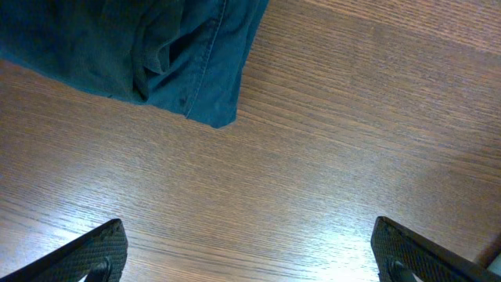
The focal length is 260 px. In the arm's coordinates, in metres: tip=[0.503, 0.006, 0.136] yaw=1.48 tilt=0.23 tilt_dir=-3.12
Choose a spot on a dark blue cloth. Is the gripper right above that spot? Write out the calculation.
Dark blue cloth: pixel (146, 52)
Where the gripper would land: (254, 143)
Gap right in the image ≈ -0.066 m
Gap up in the image ≈ 0.072 m
Image right, in the arm's axes = (cos(yaw), sin(yaw)) = (cos(1.48), sin(1.48)) = (0.091, 0.996)
Image up, in the arm's axes = (-sin(yaw), cos(yaw)) = (-0.996, 0.091)
Move = gap right × image right + gap up × image up = -0.066 × (0.091, 0.996) + 0.072 × (-0.996, 0.091) = (-0.078, -0.059) m
Goal = tip + move = (0.503, 0.006) + (-0.078, -0.059) = (0.425, -0.053) m
Distance to move = √((-0.078)² + (-0.059)²) = 0.098 m
Lined up (within 0.02 m)? 0.098 ≥ 0.02, so no
